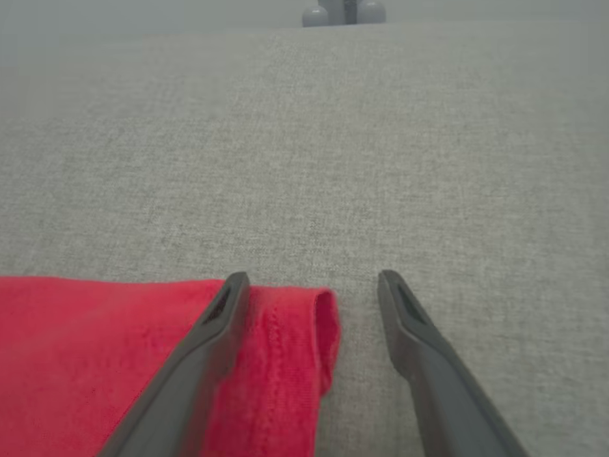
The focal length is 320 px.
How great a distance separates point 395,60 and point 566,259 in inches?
5.08

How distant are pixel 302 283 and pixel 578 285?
89 mm

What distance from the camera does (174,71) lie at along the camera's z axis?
201 mm

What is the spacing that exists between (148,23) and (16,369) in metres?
0.566

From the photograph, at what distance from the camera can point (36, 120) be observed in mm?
195

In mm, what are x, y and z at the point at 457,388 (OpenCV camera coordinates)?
(32, 33, 64)

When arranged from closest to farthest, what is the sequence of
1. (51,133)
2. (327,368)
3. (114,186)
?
(327,368), (114,186), (51,133)

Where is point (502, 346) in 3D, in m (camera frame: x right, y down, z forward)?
(0.059, 0.035, 0.093)

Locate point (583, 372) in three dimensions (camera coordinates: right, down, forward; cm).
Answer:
(8.0, 4.1, 8.6)

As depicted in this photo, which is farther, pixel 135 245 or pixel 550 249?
pixel 135 245

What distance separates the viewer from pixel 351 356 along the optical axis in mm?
97

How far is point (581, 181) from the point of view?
11.9 centimetres

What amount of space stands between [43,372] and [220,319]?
0.067 m

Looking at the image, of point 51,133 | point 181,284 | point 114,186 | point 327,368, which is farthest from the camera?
point 51,133

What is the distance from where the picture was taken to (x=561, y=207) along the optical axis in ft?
0.374

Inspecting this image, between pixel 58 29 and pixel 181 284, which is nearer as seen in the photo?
pixel 181 284

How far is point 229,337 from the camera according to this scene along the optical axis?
0.267 feet

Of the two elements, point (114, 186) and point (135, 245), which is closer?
point (135, 245)

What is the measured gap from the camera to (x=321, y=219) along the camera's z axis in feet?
0.408

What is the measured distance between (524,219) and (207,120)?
0.482 ft

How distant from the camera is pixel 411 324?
0.081 m

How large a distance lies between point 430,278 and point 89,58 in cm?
26.9

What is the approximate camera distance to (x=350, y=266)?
112 millimetres
